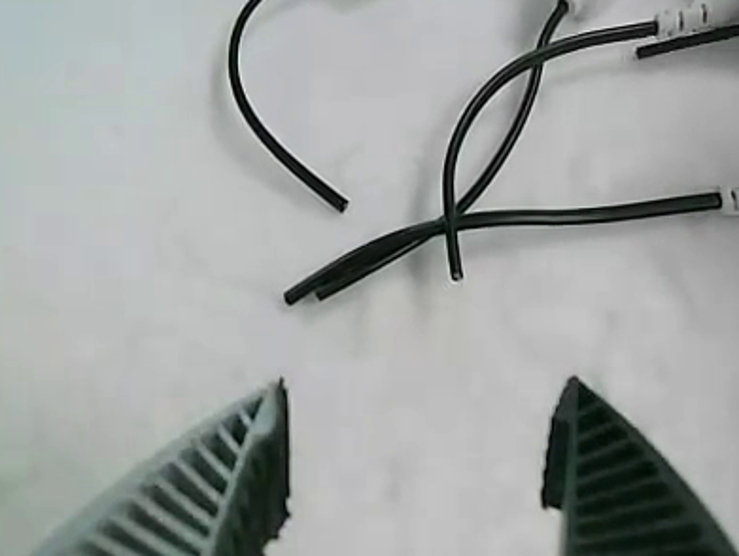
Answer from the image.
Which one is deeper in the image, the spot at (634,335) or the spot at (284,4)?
spot at (284,4)
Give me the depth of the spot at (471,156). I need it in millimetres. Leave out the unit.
267
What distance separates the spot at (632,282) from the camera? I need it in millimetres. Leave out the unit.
241
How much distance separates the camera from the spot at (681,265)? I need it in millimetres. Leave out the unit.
242
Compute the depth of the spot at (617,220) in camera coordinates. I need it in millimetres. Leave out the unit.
247
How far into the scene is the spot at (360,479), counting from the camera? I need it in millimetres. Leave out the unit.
224
